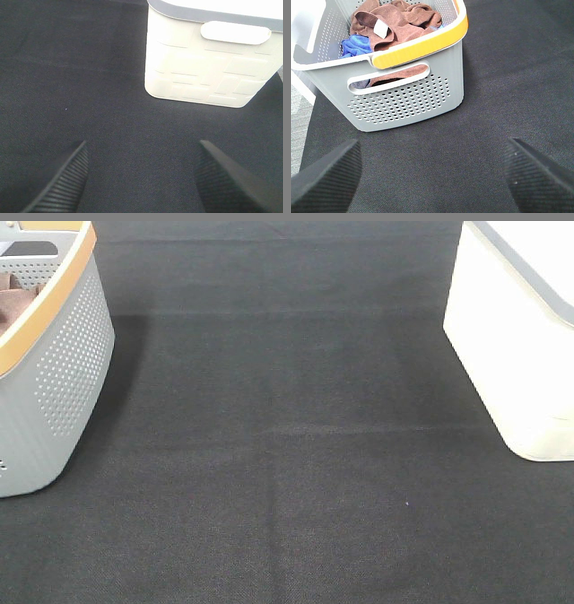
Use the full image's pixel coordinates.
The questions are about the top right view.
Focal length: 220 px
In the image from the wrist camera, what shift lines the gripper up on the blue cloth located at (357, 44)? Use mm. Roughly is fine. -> Left 160 mm and up 8 mm.
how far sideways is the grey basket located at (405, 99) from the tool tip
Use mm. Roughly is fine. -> Left 40 mm.
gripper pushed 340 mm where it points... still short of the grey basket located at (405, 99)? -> No.
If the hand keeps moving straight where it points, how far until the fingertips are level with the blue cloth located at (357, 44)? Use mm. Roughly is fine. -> Around 400 mm.
